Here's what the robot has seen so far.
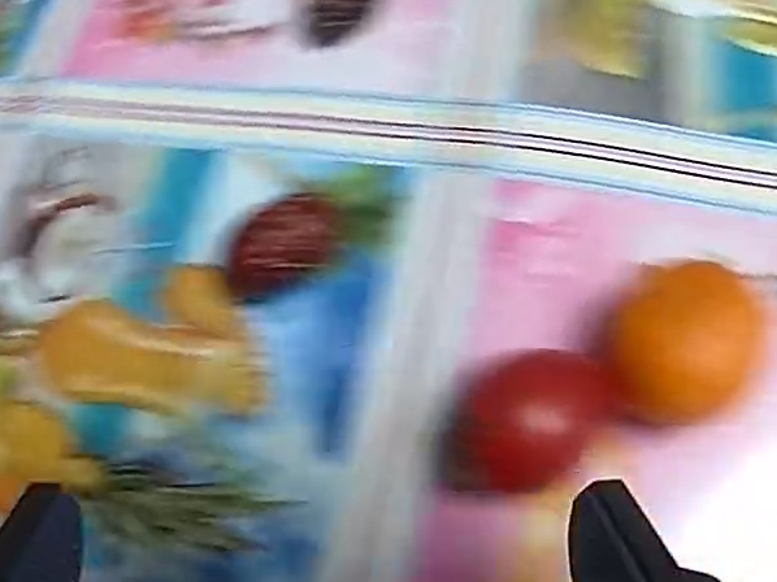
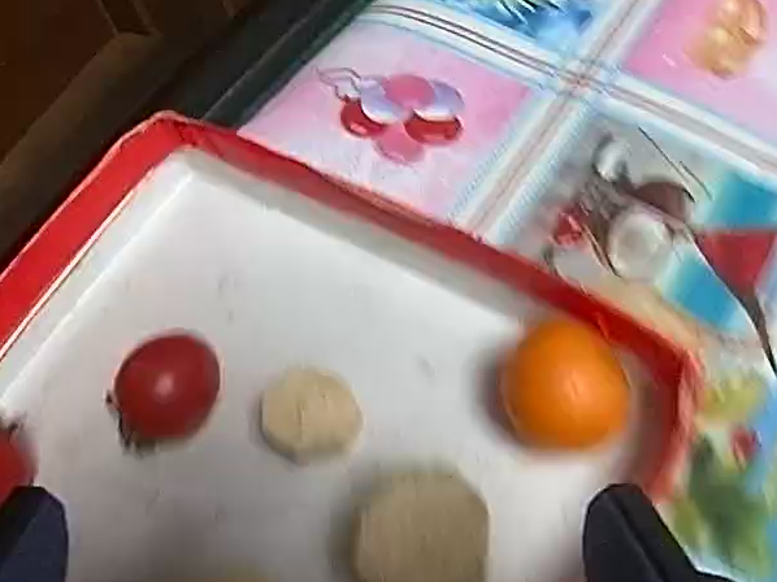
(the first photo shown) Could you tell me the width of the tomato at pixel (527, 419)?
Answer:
3.4 centimetres
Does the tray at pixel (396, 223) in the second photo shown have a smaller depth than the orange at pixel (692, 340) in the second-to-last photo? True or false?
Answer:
false
